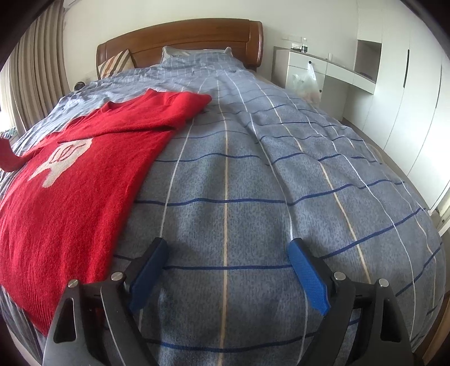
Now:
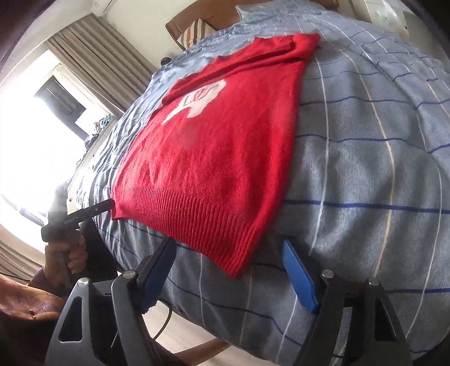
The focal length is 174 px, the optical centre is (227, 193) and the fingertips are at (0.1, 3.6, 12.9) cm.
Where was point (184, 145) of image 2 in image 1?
[31, 225]
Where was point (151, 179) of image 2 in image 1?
[9, 253]
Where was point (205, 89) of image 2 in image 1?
[73, 146]
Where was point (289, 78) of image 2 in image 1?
[140, 158]
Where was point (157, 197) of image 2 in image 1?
[14, 278]
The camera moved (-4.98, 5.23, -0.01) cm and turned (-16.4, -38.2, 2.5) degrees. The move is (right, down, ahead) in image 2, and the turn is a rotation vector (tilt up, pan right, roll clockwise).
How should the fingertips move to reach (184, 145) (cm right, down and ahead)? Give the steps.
Same point in image 1: (31, 225)
Lens distortion: too large to triangulate
Depth by eye ≈ 18.3 cm
Right of the camera ≈ -4.7 cm
Down from the camera ≈ -5.3 cm
From the fingertips = (right, down, depth) - fingertips = (-4.7, -5.3, 18.3) - (0.1, 3.6, 12.9) = (-4.8, -8.9, 5.4) cm
Between the fingers? no
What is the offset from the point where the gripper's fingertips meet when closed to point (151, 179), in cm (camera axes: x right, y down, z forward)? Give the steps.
Same point in image 1: (9, 253)
Lens distortion: too large to triangulate
Depth by eye ≈ 19.9 cm
Right of the camera ≈ -9.3 cm
Down from the camera ≈ -1.7 cm
From the fingertips = (right, down, depth) - fingertips = (-9.3, -1.7, 19.9) - (0.1, 3.6, 12.9) = (-9.4, -5.3, 7.0) cm
Between the fingers? no
